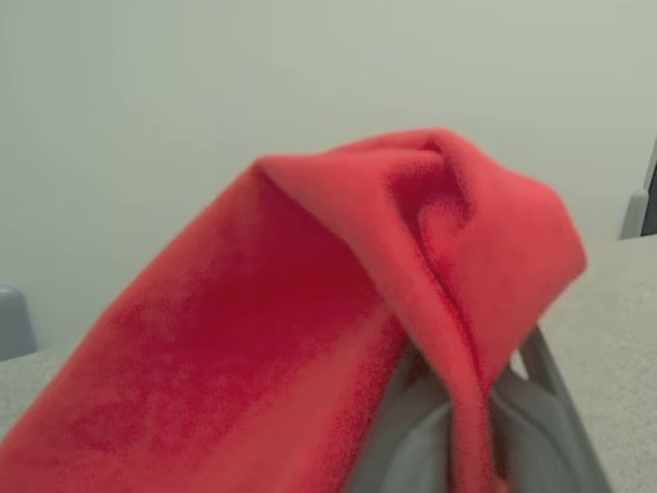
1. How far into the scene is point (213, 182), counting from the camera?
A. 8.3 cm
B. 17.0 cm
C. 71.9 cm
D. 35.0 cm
C
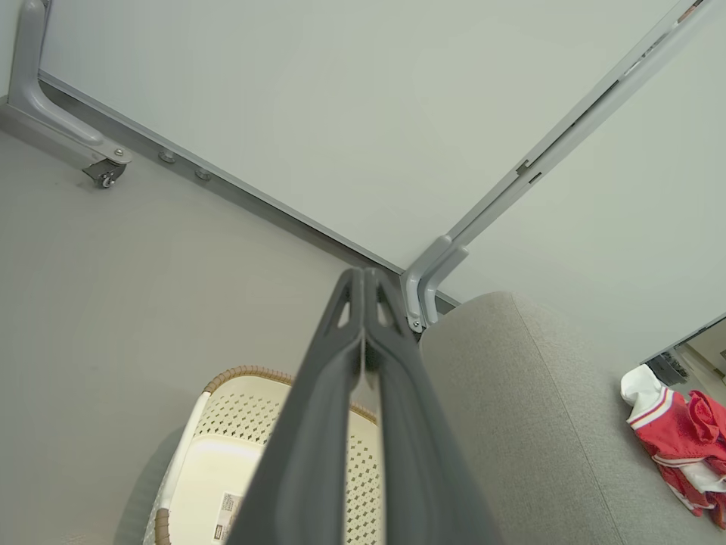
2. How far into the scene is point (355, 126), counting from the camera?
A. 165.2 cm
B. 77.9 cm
B
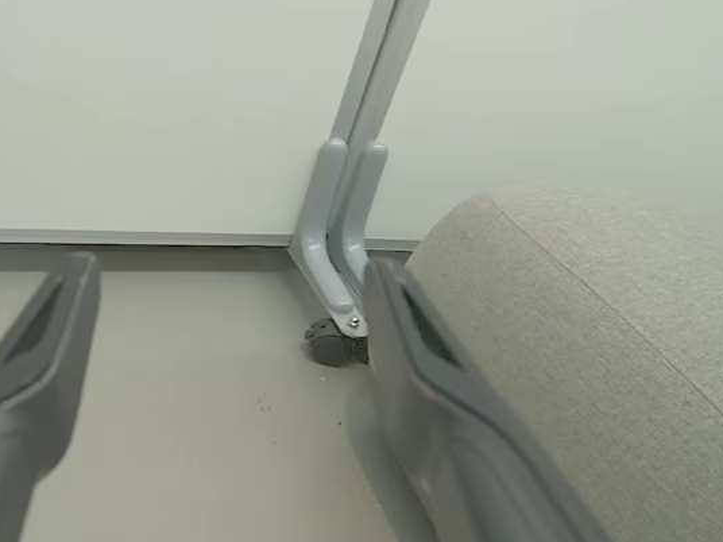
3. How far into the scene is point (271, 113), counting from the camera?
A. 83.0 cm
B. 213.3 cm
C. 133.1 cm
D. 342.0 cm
A
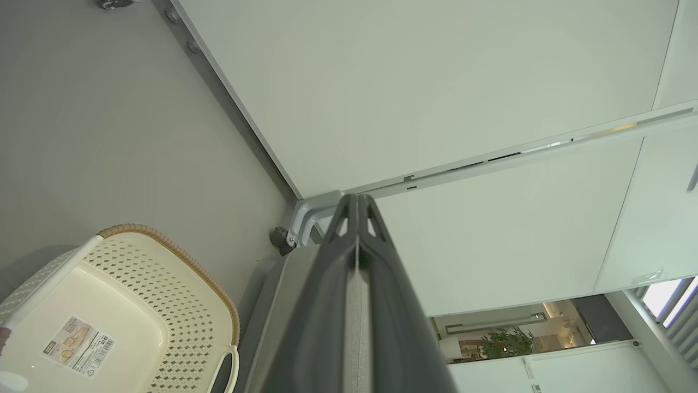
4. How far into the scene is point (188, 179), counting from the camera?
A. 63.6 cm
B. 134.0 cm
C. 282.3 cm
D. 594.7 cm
A
